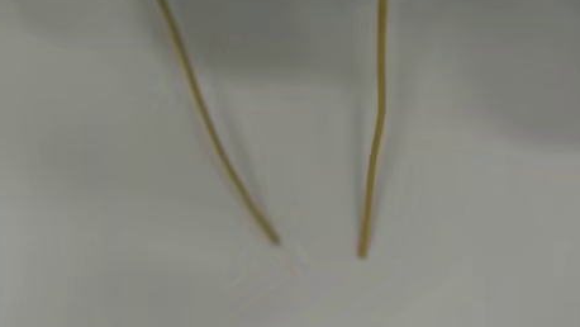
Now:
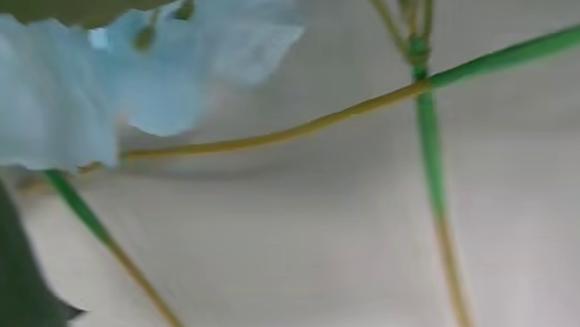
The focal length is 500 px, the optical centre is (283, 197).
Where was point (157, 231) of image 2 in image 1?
out of view
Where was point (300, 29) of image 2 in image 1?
out of view
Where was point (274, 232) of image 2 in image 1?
out of view
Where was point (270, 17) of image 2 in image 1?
out of view
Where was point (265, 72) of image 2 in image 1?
out of view
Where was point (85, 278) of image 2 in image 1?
out of view
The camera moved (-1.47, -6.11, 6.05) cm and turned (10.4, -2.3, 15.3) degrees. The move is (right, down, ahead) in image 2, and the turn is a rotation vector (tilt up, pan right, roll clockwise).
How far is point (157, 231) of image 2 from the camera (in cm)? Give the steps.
Match in image 1: out of view, so can't triangulate
Depth by eye ≈ 18.5 cm
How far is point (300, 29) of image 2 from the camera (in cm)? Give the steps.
Match in image 1: out of view, so can't triangulate
Depth by eye ≈ 15.6 cm
